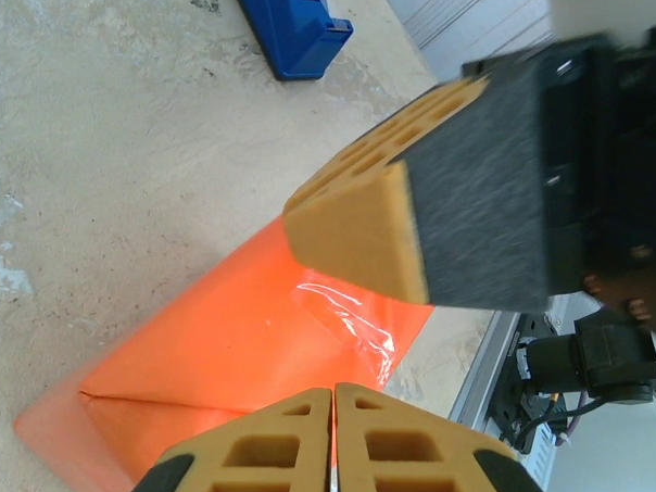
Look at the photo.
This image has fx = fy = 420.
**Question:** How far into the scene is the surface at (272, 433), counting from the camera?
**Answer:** 2.8 in.

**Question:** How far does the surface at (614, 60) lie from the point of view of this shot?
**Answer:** 3.7 in.

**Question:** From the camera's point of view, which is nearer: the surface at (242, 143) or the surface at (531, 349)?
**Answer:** The surface at (242, 143).

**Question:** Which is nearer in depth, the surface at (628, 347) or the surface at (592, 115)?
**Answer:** The surface at (592, 115).

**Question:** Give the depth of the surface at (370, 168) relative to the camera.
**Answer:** 3.9 in.

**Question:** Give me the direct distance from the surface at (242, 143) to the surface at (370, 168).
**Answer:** 10.5 in.

